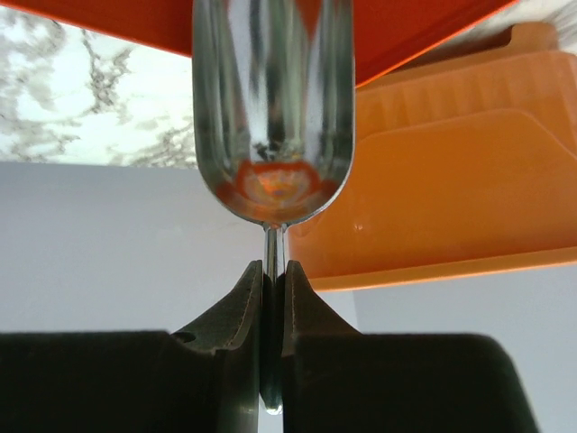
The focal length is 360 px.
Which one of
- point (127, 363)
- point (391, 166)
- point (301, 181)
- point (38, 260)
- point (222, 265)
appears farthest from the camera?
point (222, 265)

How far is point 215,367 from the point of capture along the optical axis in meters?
0.046

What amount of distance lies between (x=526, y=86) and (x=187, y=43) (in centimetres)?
23.0

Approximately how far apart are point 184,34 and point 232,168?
5.0 cm

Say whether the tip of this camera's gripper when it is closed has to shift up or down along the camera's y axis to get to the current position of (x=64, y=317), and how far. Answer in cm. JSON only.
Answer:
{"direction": "down", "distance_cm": 10.3}

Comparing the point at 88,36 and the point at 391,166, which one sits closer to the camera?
the point at 88,36

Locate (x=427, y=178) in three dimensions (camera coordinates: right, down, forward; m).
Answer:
(0.094, -0.028, 0.243)

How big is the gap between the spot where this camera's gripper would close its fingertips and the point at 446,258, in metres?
0.136

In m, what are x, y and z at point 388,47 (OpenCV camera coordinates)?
(0.047, -0.082, 0.169)

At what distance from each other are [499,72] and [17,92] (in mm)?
339

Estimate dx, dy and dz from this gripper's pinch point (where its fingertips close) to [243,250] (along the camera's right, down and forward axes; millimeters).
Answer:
(-73, 34, 445)

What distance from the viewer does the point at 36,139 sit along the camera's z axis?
1.081 feet

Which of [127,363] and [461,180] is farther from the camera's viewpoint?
[461,180]

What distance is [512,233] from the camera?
0.740 ft

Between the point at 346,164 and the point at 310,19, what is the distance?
4.7cm

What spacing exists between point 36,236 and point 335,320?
1.554 ft

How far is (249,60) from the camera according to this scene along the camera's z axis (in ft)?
0.358

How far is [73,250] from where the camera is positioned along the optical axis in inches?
17.70

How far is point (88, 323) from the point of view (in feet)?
1.458

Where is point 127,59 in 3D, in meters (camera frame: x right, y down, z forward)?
(-0.107, -0.103, 0.229)

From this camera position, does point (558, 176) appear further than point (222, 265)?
No

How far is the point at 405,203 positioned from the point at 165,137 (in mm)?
260

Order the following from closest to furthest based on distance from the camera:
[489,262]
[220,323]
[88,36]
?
1. [220,323]
2. [88,36]
3. [489,262]

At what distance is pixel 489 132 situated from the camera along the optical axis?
0.783 feet

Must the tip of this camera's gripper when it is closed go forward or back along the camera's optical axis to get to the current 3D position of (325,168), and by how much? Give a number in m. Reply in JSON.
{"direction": "back", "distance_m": 0.027}

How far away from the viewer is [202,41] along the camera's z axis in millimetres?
110

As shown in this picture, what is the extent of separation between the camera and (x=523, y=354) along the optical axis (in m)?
0.503
